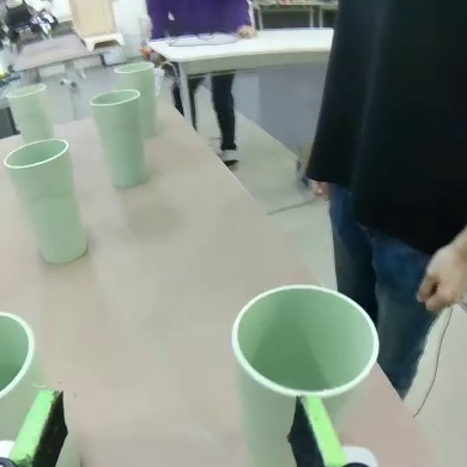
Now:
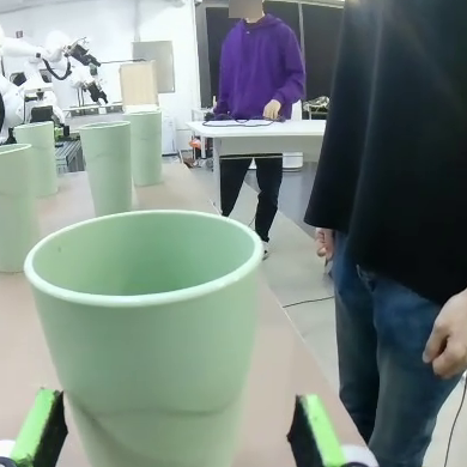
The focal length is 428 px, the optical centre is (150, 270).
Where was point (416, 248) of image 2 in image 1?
[413, 207]
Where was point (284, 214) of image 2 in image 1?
[245, 116]
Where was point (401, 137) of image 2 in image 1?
[404, 116]
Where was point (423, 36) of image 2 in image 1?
[430, 32]
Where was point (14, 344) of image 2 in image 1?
[109, 343]
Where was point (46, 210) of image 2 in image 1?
hidden
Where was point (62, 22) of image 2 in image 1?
out of view
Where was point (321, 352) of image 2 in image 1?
[303, 258]
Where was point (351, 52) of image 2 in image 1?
[353, 25]
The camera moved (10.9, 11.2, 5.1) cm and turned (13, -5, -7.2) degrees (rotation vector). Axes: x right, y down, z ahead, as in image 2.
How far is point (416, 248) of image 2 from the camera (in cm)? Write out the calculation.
Match in image 1: (413, 207)
Lens distortion: too large to triangulate
Depth ≈ 47.7 cm
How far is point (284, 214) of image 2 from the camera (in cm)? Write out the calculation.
Match in image 1: (245, 116)
Lens distortion: too large to triangulate
Depth ≈ 368.9 cm
